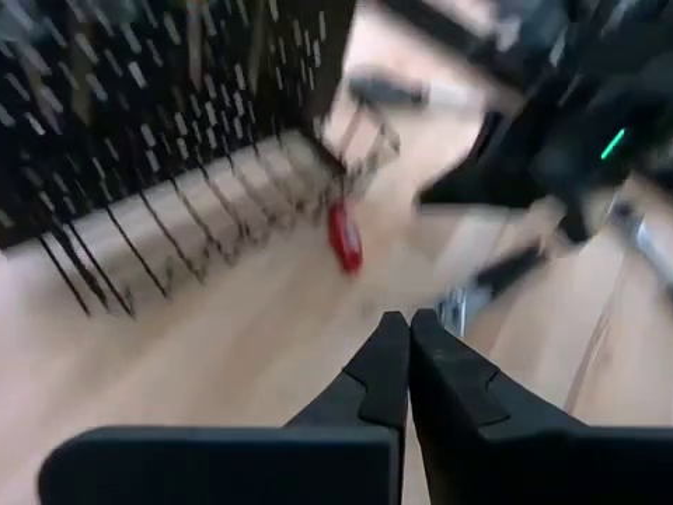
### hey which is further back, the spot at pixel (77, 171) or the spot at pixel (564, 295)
The spot at pixel (564, 295) is further away.

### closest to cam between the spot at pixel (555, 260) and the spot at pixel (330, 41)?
The nearer one is the spot at pixel (330, 41).

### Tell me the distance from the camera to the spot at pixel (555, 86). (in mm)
That's 267 millimetres.

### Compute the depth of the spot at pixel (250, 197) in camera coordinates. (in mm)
I'd estimate 415 millimetres.

